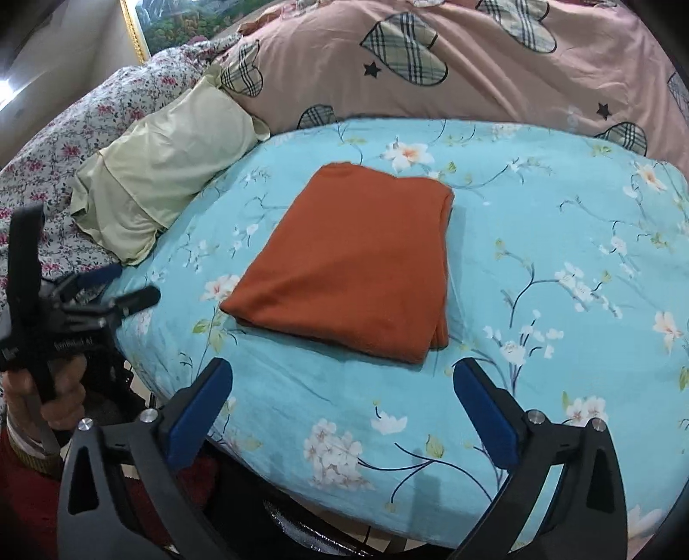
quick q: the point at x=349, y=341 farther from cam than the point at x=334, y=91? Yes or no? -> no
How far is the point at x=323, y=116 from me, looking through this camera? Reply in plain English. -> The point at x=323, y=116 sits about 61.7 cm away.
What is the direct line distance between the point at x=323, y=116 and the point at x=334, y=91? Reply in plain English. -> My estimate is 8.8 cm.
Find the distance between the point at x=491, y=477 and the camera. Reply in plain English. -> Looks like 12.1 cm.
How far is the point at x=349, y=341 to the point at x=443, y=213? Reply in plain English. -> About 19.0 cm.
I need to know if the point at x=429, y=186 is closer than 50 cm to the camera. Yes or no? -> yes
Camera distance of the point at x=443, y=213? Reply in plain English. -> Somewhere near 29.5 cm.
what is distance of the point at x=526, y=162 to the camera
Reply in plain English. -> 33.8 cm or so.
